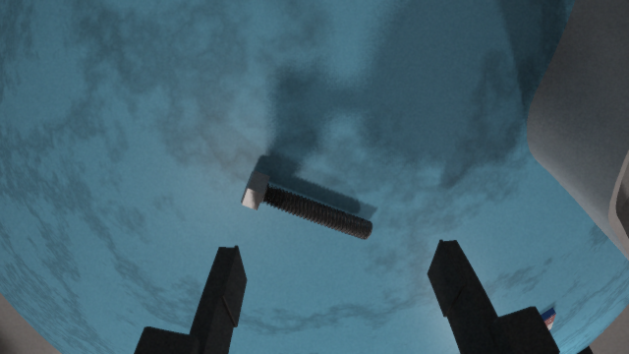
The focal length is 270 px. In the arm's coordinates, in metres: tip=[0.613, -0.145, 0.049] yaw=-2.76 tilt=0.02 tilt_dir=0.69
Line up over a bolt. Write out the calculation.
Bolt: pixel (303, 206)
Going straight down, the gripper lands at: (336, 219)
Error right in the image: about -0.014 m
Error up in the image: about 0.007 m
Image right, in the arm's axes = (cos(yaw), sin(yaw)) = (cos(-2.76), sin(-2.76)) = (-0.928, -0.372)
Image up, in the arm's axes = (-sin(yaw), cos(yaw)) = (0.372, -0.928)
Move = error right * image right + error up * image up = -0.014 * (-0.928, -0.372) + 0.007 * (0.372, -0.928) = (0.016, -0.001) m
Goal = tip + move = (0.613, -0.145) + (0.016, -0.001) = (0.629, -0.146) m
Length of the move = sqrt(0.016^2 + (-0.001)^2) = 0.016 m
Lined up already (within 0.02 m)? 0.016 < 0.02, so yes
